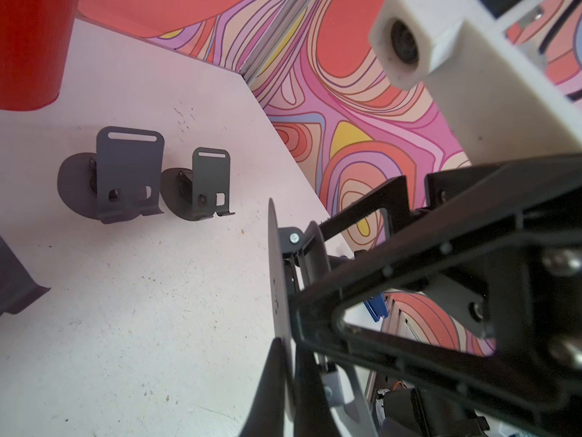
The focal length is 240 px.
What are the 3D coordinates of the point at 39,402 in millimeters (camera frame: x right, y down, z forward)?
(-176, 120, 164)

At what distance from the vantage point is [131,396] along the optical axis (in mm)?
201

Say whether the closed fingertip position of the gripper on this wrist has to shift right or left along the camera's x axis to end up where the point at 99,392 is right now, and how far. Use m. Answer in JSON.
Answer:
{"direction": "left", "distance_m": 0.148}

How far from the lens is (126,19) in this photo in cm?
42.3

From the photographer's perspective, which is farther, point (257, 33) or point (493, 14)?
point (257, 33)

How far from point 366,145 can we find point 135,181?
53.7 cm

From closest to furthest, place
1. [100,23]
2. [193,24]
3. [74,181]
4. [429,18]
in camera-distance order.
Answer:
[429,18], [74,181], [100,23], [193,24]

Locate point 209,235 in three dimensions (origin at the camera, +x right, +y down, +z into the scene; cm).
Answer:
(-11.5, 2.2, 33.8)

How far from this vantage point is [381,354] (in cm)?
8.7

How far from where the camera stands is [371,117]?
0.604m

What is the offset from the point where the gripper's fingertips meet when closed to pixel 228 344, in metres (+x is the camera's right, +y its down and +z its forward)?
(-0.070, 0.088, 0.188)

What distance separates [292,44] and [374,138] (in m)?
0.329

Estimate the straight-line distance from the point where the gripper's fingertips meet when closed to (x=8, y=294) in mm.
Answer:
186

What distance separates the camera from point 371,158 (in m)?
0.625

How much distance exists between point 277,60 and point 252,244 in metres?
0.546

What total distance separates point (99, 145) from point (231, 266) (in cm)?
20.2

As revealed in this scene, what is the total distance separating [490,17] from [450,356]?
0.350 ft

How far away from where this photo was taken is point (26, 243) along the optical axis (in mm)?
195

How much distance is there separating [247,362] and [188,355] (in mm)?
74

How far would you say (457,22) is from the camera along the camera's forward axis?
8.5 centimetres

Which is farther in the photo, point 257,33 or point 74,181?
point 257,33

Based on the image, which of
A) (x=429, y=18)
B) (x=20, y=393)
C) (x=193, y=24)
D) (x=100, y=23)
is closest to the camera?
(x=429, y=18)

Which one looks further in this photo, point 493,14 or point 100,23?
point 100,23

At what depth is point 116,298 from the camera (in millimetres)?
224

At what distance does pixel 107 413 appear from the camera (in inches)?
7.30

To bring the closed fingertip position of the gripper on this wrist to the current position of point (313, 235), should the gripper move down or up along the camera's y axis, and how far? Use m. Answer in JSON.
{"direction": "up", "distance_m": 0.042}

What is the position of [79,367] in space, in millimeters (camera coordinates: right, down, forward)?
(-167, 110, 185)
